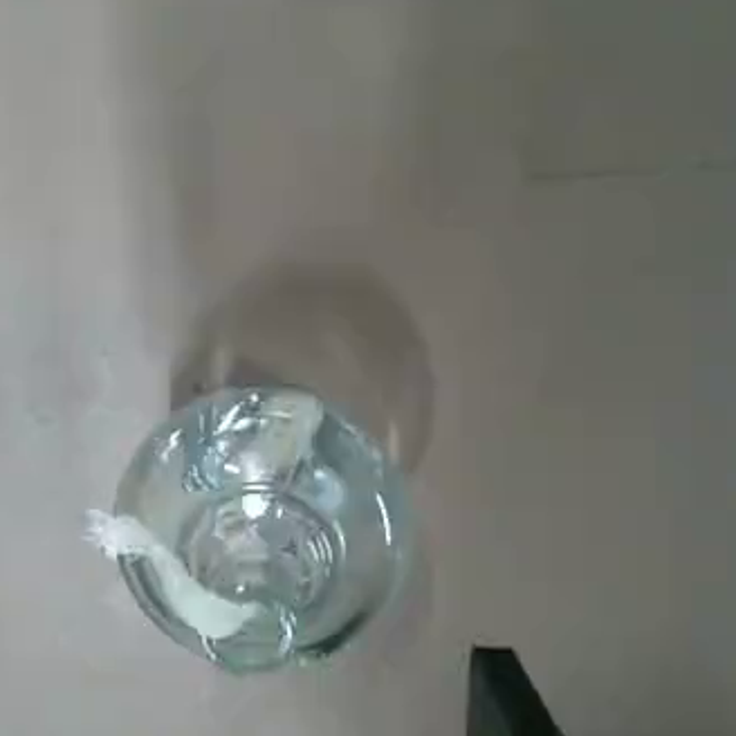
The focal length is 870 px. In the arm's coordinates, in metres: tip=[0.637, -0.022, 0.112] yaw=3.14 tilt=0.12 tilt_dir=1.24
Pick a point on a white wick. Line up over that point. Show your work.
White wick: pixel (194, 602)
Where the gripper would land: (235, 572)
Gap right in the image ≈ -0.008 m
Gap up in the image ≈ -0.003 m
Image right, in the arm's axes = (cos(yaw), sin(yaw)) = (cos(3.14), sin(3.14)) = (-1.000, 0.002)
Image up, in the arm's axes = (-sin(yaw), cos(yaw)) = (-0.002, -1.000)
Move = gap right × image right + gap up × image up = -0.008 × (-1.000, 0.002) + (-0.003) × (-0.002, -1.000) = (0.008, 0.003) m
New position = tip + move = (0.637, -0.022) + (0.008, 0.003) = (0.645, -0.019) m
Distance to move = √(0.008² + 0.003²) = 0.009 m
Lined up before the move (within 0.02 m)? 0.009 < 0.02, so yes
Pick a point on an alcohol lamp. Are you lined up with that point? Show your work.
Alcohol lamp: pixel (261, 535)
Where the gripper would land: (235, 572)
Gap right in the image ≈ 0.005 m
Gap up in the image ≈ 0.001 m
Image right, in the arm's axes = (cos(yaw), sin(yaw)) = (cos(3.14), sin(3.14)) = (-1.000, 0.002)
Image up, in the arm's axes = (-sin(yaw), cos(yaw)) = (-0.002, -1.000)
Move = gap right × image right + gap up × image up = 0.005 × (-1.000, 0.002) + 0.001 × (-0.002, -1.000) = (-0.005, -0.001) m
New position = tip + move = (0.637, -0.022) + (-0.005, -0.001) = (0.632, -0.023) m
Distance to move = √((-0.005)² + (-0.001)²) = 0.005 m
Lined up (within 0.02 m)? 0.005 < 0.02, so yes
